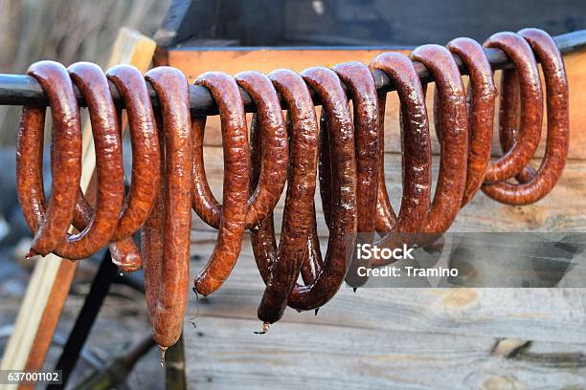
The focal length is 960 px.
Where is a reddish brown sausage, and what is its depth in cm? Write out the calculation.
Location: (173, 203)
Opposite edges: (169, 346), (175, 69)
Span in pixels = √((175 - 169)² + (346 - 69)²) = 277 px
Physical span ≈ 33.0 cm
Distance = focal length × physical span / span in pixels = 960 × 33.0 / 277 = 114.4 cm
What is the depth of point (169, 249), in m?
1.150
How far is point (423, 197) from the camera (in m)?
1.266
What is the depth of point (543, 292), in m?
1.697
